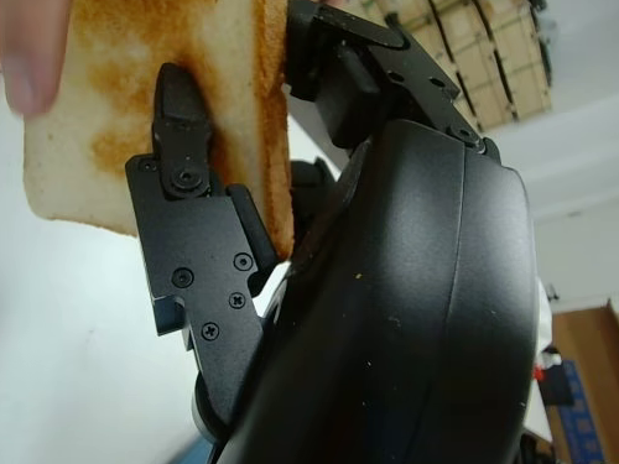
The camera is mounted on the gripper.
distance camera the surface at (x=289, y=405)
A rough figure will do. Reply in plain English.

Roughly 6 centimeters from the viewpoint.

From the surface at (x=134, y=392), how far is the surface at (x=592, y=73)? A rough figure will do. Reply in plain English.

My estimate is 352 centimeters.

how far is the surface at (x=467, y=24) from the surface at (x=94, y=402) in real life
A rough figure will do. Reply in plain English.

Roughly 295 centimeters in a straight line.

